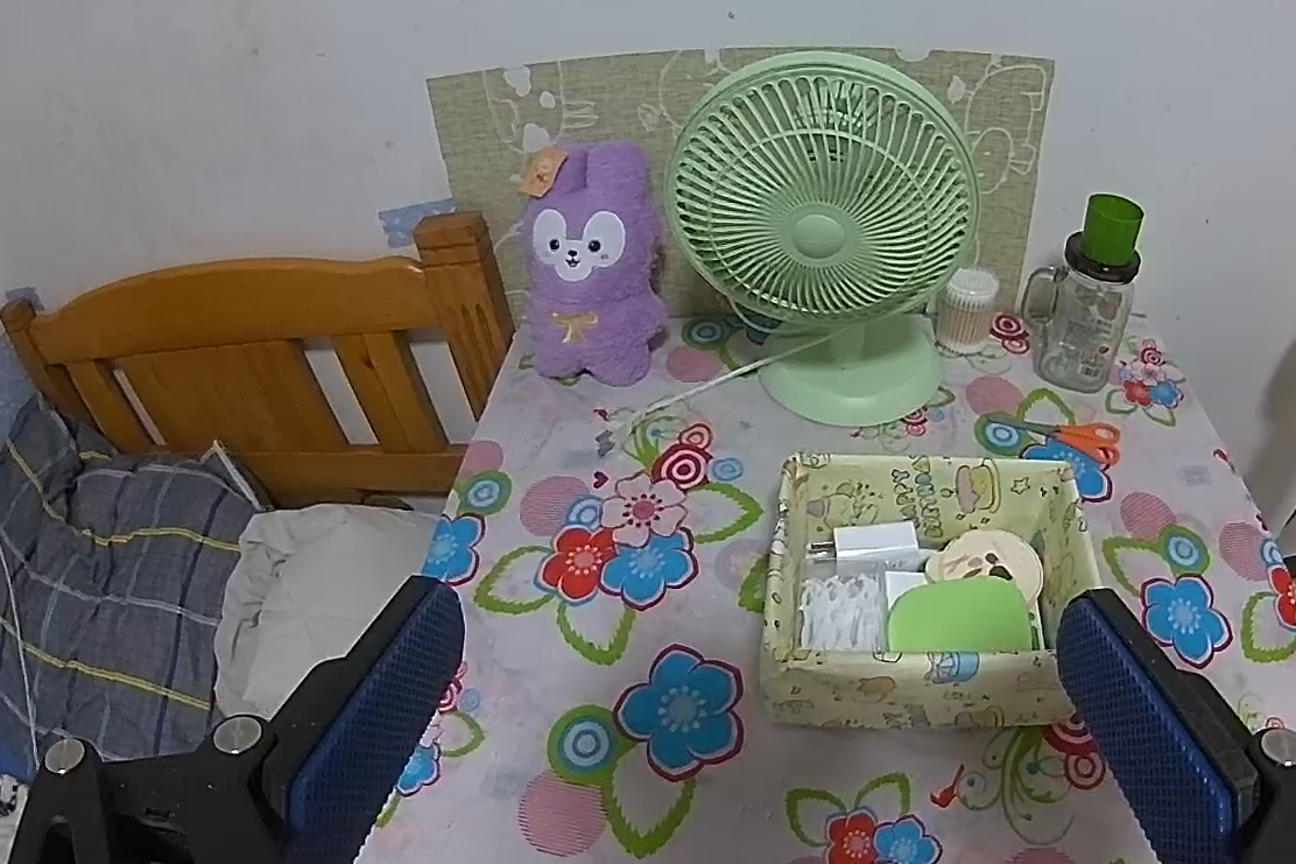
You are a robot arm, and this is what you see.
(1) what length is the purple plush
Use m.
Solution: 0.222
(2) To pick up the purple plush, how wide is it across? Use m.
Solution: 0.117
(3) Between the purple plush @ (594, 229) and the small yellow box @ (1022, 497), what's the distance? Use m.
Solution: 0.425
(4) depth from camera for the purple plush
Use m.
Solution: 0.626
(5) At what distance from the camera does the small yellow box appear? Use m.
Solution: 0.469
